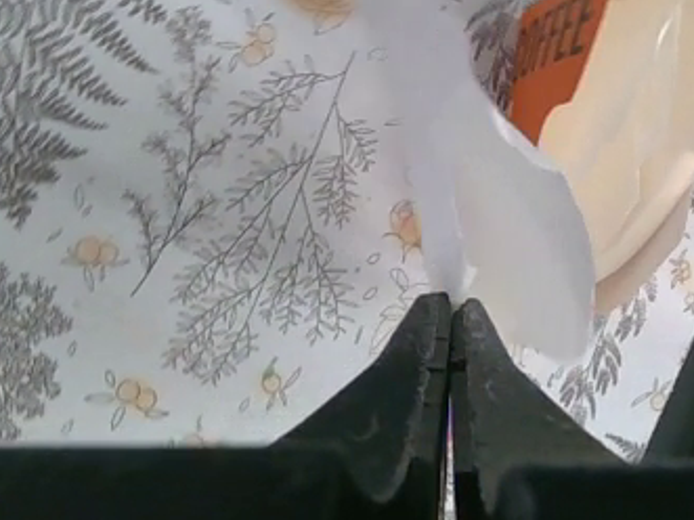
Which of the point at (95, 3) and the point at (384, 462) is at the greater distance from the camera?
Answer:
the point at (95, 3)
Which of the point at (93, 152) and the point at (678, 185) is at the greater distance from the camera?
Answer:
the point at (93, 152)
Range to the point at (288, 15)?
Answer:
about 13.8 in
